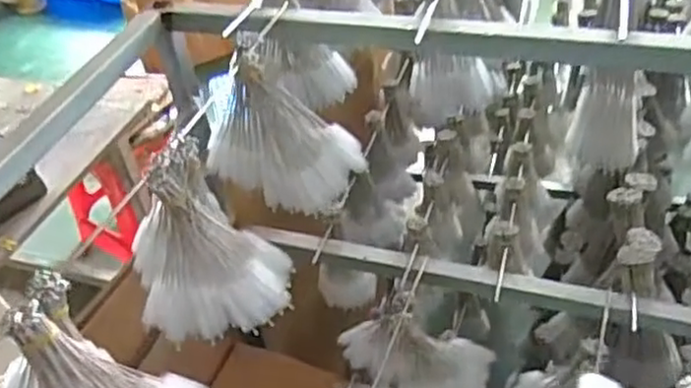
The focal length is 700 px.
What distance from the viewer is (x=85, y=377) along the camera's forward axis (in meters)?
0.583

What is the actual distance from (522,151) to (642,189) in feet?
0.657

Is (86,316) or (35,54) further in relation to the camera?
(35,54)

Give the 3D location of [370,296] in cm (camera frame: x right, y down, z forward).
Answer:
(4.3, 17.6, 120.0)

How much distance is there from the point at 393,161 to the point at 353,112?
8.11 inches

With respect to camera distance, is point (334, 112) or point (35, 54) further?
point (35, 54)

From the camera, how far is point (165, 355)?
1156mm

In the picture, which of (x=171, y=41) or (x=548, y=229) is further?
(x=548, y=229)

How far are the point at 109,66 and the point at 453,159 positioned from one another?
604 mm

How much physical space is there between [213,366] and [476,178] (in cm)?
56.9

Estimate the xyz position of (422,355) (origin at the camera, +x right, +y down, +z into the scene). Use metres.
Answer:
(0.116, 0.241, 1.052)

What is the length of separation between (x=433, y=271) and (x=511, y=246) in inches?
4.88

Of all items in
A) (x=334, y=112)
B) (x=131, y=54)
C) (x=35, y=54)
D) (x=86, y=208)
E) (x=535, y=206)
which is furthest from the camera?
(x=35, y=54)

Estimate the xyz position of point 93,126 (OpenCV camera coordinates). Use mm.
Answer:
(-516, -138, 1432)

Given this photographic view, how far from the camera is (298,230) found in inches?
45.31

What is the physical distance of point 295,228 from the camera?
1147 mm

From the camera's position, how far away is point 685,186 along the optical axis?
1.598m

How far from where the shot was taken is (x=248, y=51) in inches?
30.49

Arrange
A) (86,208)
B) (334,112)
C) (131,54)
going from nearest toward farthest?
1. (131,54)
2. (334,112)
3. (86,208)

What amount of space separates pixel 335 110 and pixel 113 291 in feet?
2.162

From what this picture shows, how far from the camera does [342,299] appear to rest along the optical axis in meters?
1.204

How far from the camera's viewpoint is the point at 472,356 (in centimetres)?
105.7

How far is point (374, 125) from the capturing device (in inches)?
50.81
